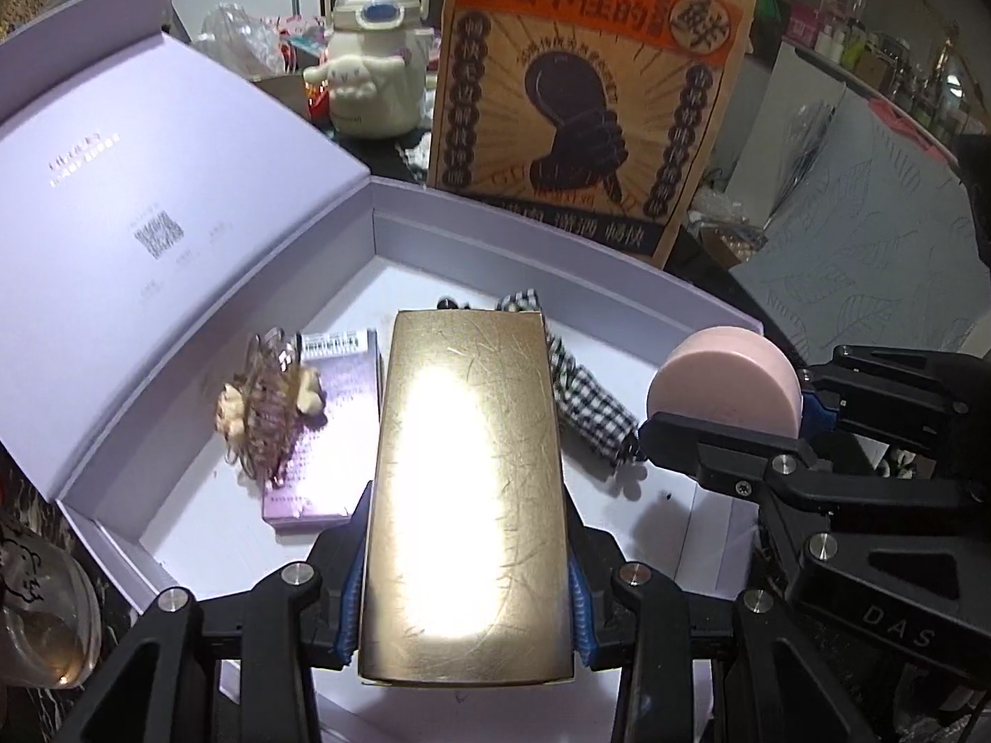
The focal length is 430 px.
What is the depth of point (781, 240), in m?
0.569
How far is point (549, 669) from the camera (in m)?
0.071
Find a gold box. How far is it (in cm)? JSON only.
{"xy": [465, 590], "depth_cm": 8.0}
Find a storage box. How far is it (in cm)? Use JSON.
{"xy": [119, 212], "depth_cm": 13.7}
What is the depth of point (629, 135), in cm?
18.3
